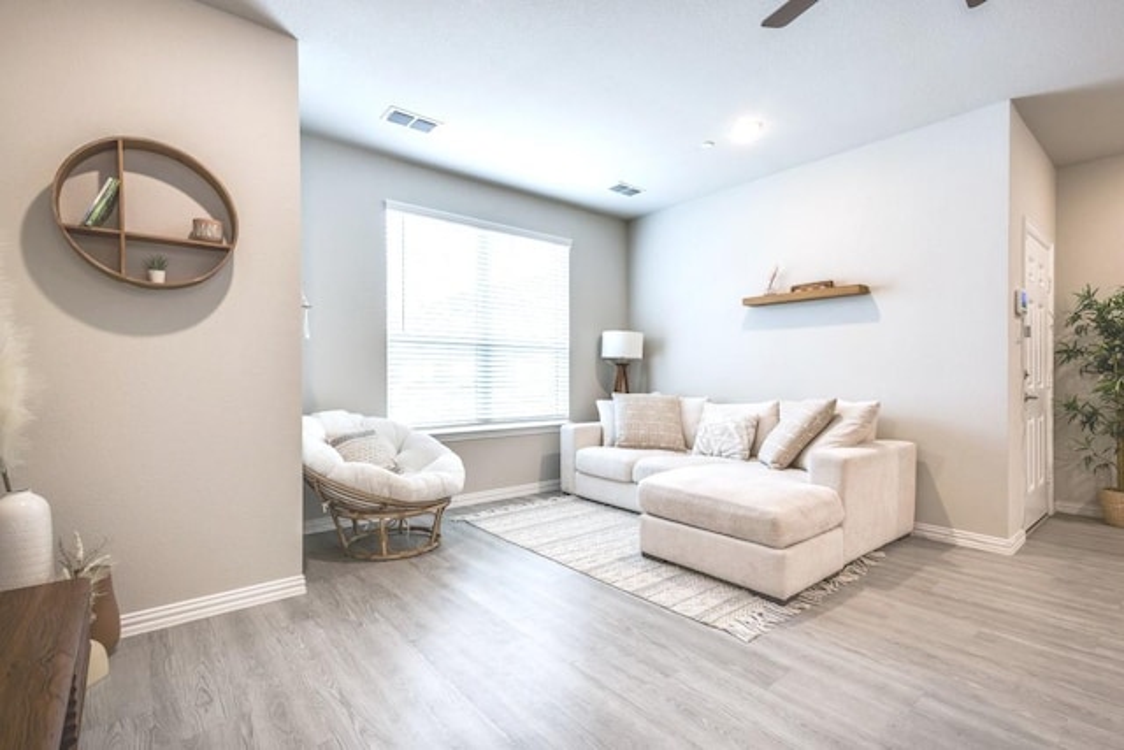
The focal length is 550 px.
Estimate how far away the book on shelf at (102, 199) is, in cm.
217.4
